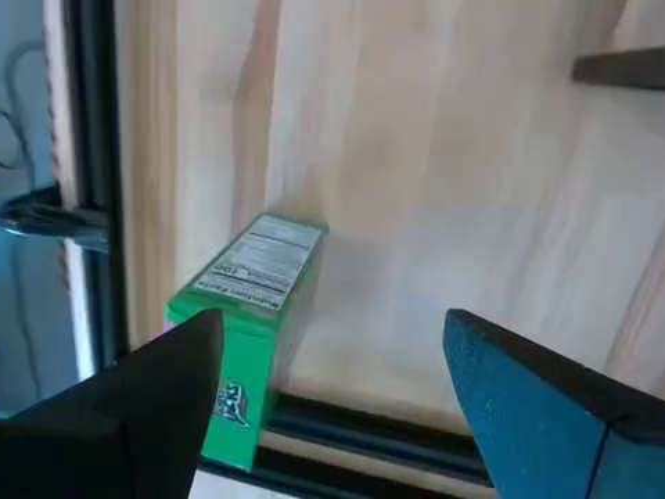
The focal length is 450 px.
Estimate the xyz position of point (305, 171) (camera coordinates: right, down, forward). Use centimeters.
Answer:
(-1.6, -4.5, 26.0)

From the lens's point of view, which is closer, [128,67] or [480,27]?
[480,27]

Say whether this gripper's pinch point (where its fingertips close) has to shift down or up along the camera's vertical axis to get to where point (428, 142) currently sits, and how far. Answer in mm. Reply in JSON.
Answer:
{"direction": "up", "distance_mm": 77}

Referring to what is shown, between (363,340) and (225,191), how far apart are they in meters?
0.129

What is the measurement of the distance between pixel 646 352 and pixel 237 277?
23.7cm

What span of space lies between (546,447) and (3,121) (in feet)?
5.141

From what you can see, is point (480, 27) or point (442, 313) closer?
point (480, 27)

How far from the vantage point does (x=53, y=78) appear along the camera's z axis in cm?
25.4

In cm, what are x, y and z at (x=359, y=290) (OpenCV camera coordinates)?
(1.6, 2.5, 28.1)

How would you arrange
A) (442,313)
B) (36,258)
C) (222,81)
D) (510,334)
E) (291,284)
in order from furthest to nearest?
1. (36,258)
2. (442,313)
3. (222,81)
4. (291,284)
5. (510,334)

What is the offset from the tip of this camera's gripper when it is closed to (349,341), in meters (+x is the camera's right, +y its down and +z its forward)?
(0.009, 0.040, 0.186)

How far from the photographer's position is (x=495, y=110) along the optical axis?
0.233m

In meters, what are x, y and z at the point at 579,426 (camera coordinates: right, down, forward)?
(0.035, 0.025, 0.066)

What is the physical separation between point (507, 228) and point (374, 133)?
0.089 metres

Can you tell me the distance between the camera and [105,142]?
10.32 inches

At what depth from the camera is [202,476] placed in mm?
340

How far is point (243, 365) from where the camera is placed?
165 millimetres

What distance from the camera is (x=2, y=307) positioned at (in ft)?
4.860

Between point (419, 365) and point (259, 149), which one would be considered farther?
point (419, 365)

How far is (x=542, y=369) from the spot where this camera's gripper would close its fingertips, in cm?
4.7

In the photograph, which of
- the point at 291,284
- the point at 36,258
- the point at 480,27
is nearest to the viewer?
the point at 291,284

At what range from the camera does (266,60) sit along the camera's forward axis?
0.792 feet

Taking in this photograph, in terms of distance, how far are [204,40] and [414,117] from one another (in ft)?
0.402

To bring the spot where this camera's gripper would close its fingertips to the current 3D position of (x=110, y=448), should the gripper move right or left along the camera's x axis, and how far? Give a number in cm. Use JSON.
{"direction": "left", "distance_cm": 2.8}

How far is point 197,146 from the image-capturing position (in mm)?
264

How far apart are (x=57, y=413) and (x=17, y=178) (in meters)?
1.551

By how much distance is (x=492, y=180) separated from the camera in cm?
24.5
